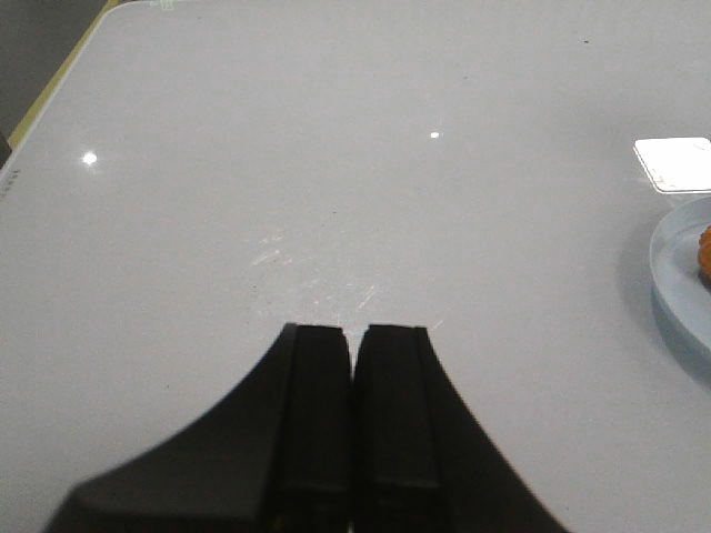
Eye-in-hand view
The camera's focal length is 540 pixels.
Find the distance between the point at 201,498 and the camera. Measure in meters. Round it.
Looks like 0.06 meters.
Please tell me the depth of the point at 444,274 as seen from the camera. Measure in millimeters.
Depth: 421 millimeters.
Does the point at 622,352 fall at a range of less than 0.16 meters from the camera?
Nope
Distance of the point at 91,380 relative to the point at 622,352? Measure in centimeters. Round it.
My estimate is 36 centimeters.
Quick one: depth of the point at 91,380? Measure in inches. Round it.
It's 15 inches away.
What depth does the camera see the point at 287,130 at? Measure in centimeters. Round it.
Estimated at 56 centimeters.
